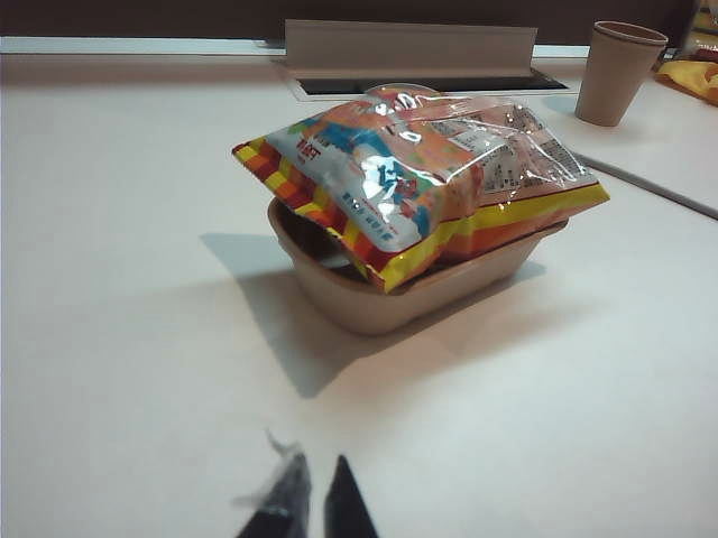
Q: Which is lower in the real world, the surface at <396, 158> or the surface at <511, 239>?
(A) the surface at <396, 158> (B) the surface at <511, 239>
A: (B)
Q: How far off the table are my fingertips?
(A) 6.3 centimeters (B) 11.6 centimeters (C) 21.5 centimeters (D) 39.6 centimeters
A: (B)
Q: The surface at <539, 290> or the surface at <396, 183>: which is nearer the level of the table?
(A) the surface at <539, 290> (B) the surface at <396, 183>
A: (A)
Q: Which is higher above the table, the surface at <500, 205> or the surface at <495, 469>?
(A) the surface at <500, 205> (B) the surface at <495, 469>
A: (A)
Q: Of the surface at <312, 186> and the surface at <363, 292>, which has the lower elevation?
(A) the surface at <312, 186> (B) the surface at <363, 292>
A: (B)
